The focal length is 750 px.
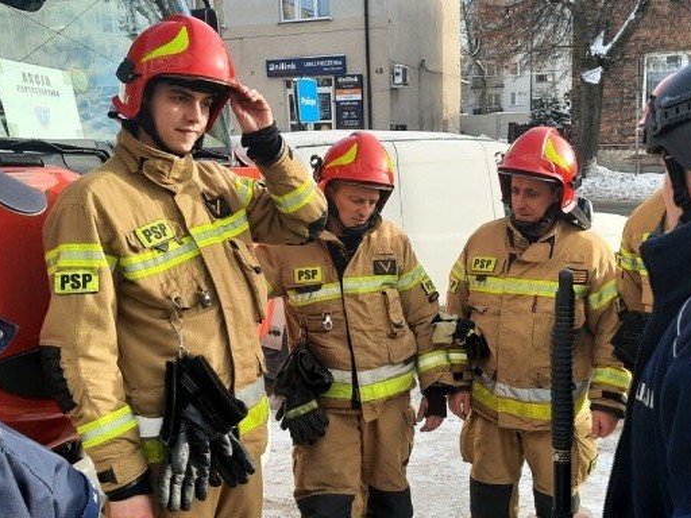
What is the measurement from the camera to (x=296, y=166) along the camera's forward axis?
108 inches

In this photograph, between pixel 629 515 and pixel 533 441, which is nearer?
pixel 629 515

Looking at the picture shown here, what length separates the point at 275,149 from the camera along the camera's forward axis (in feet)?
8.80

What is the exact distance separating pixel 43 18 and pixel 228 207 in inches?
47.5

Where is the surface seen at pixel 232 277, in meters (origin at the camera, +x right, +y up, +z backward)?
(-0.37, -0.06, -2.50)

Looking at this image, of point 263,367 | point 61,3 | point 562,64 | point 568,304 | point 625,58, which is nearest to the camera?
point 568,304

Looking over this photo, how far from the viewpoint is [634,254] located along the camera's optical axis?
3543 millimetres

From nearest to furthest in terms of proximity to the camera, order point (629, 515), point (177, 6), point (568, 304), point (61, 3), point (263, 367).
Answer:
point (629, 515), point (568, 304), point (263, 367), point (61, 3), point (177, 6)

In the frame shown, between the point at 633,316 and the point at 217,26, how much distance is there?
257 centimetres

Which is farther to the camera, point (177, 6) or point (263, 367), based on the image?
point (177, 6)

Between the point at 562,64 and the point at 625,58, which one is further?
the point at 562,64

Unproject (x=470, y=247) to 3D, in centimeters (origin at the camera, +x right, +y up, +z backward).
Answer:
(61, 6, -363)

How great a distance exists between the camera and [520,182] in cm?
349

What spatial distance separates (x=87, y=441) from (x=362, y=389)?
1325 mm

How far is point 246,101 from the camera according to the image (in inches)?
103

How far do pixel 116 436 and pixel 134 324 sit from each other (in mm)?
355

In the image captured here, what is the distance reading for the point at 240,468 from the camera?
236cm

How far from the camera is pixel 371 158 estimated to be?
3391 mm

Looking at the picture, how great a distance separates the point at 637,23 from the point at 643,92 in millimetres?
2947

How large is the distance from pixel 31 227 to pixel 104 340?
1.48 ft

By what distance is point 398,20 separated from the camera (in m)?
24.2

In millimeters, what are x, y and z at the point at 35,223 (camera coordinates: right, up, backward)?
(-949, 110, -2354)

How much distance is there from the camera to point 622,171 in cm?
2325
